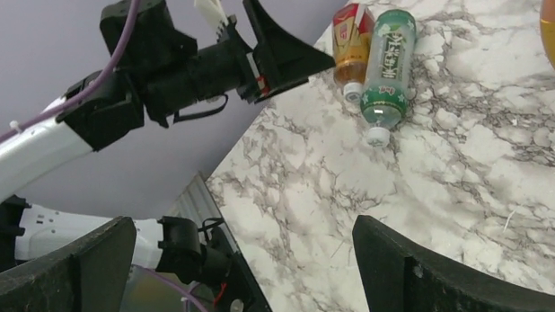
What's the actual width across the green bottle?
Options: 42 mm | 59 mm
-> 59 mm
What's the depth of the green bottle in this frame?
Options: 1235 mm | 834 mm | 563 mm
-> 563 mm
